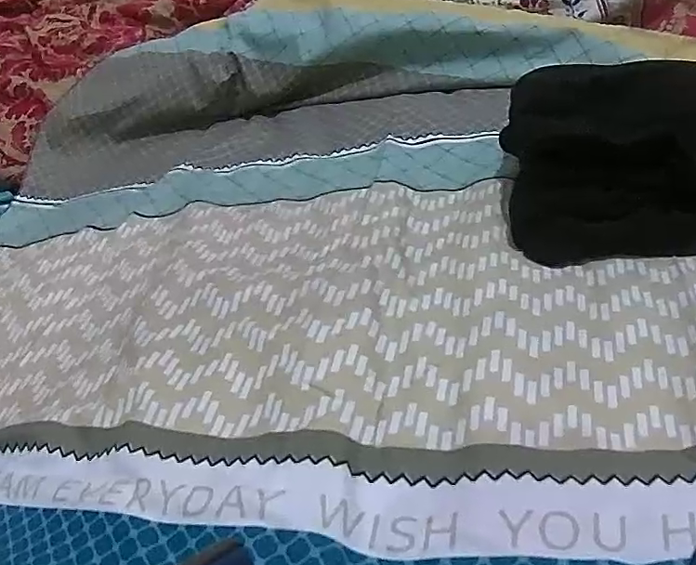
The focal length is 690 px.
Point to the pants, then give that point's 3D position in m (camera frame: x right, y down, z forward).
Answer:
(663, 165), at (0.194, -0.078, 0.397)

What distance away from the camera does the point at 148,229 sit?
596mm

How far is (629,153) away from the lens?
400 millimetres

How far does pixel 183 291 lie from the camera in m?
0.48

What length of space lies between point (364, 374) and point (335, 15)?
19.48 inches

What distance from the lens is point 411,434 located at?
32.9 centimetres

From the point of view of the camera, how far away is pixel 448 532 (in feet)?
0.90

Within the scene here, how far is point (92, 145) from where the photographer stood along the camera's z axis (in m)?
0.78

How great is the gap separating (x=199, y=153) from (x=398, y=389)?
45.3 centimetres

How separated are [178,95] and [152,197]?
18.3cm

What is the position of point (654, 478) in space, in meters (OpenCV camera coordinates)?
(0.133, 0.084, 0.271)

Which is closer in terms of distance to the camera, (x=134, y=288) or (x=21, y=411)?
(x=21, y=411)

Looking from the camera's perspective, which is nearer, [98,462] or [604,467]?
[604,467]

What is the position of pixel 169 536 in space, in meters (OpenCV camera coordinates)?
(-0.088, 0.115, 0.302)

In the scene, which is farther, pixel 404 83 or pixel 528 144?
pixel 404 83

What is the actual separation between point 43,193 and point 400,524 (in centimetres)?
62.3

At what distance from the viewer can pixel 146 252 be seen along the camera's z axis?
558 mm

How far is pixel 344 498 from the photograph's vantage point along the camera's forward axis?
0.30 meters
